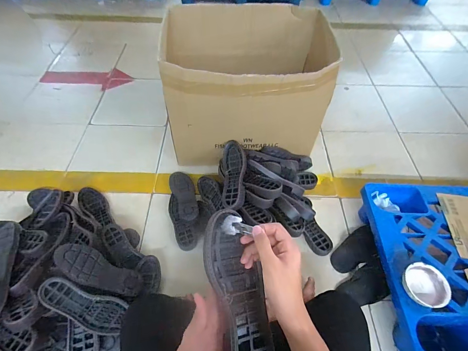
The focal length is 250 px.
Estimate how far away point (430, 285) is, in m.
0.70
